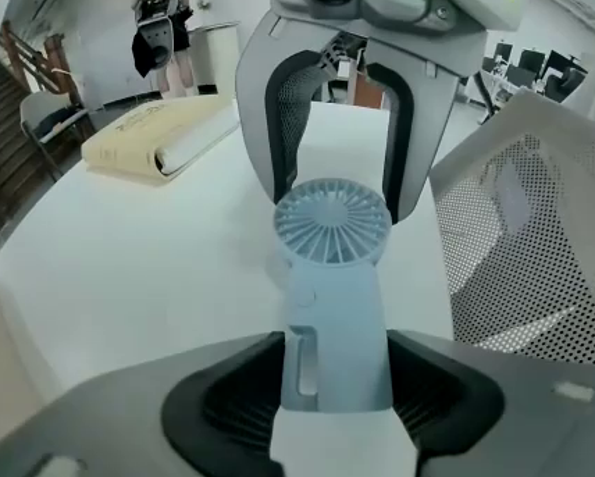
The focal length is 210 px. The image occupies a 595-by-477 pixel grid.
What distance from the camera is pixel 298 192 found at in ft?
0.426

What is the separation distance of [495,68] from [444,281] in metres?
4.033

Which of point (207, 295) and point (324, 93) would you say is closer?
point (207, 295)

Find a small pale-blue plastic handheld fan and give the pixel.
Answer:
[332,234]

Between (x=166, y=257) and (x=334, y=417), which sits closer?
(x=334, y=417)

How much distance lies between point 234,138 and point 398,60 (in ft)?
0.806

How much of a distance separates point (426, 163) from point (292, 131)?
0.088m

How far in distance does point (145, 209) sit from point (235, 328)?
6.44 inches

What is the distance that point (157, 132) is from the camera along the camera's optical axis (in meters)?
0.216

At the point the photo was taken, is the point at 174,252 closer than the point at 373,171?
Yes

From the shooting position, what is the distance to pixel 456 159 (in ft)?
0.594

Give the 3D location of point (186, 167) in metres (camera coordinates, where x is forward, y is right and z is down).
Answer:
(0.234, -0.134, -0.083)

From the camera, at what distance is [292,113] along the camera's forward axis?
127 millimetres

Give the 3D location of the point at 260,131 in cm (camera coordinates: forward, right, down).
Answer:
(11.4, -2.3, -6.2)

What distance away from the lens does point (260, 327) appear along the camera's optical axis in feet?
0.408

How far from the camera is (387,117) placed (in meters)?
0.309

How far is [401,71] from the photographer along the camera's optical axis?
0.247 ft

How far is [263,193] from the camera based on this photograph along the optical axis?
198 mm
